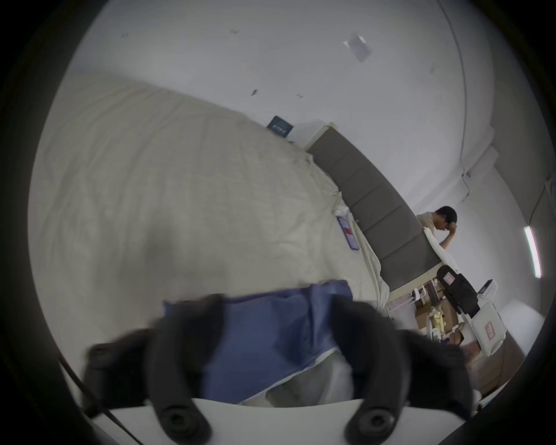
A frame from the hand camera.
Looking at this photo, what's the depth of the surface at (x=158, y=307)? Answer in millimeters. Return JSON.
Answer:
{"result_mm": 157}
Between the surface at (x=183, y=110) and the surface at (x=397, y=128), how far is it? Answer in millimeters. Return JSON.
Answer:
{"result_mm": 1940}
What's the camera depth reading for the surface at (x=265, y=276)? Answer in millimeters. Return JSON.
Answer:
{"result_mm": 307}
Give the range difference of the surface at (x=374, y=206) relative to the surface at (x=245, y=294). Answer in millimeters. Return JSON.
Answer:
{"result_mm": 489}
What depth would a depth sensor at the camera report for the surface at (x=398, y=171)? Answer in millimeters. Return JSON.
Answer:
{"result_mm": 1913}
